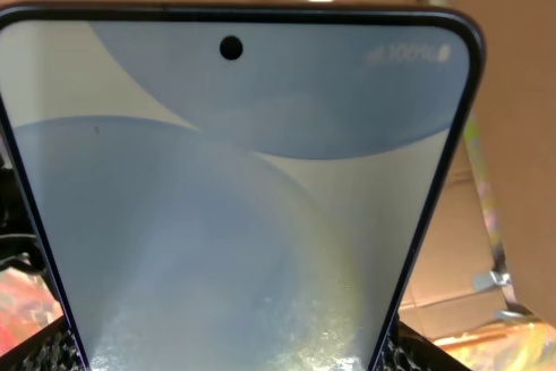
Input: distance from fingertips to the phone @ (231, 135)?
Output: Around 5.7 centimeters.
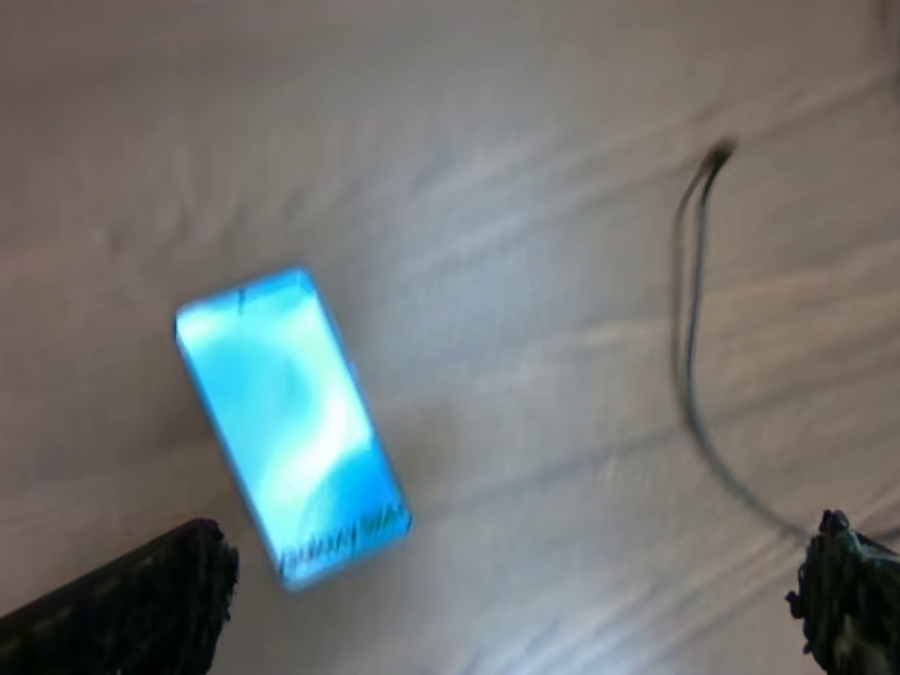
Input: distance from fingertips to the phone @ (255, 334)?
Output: Around 26.5 centimeters.
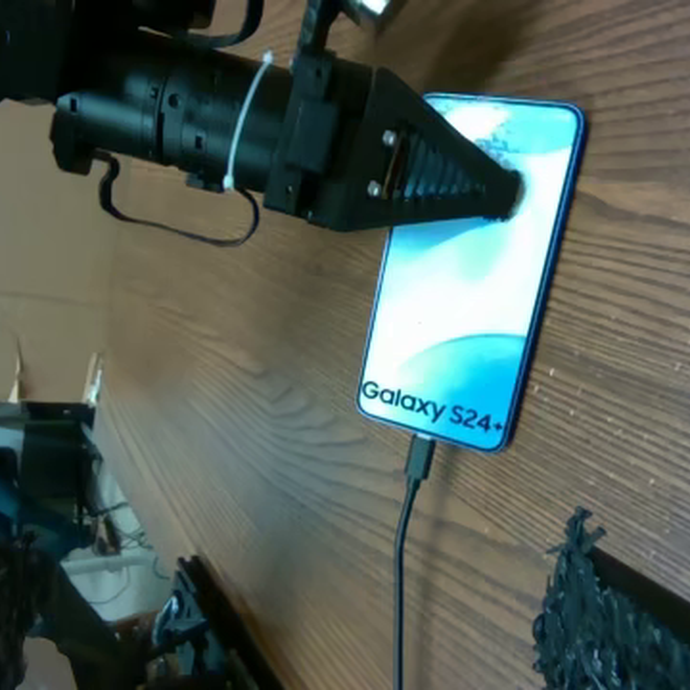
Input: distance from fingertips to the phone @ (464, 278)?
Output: Around 23.3 centimeters.
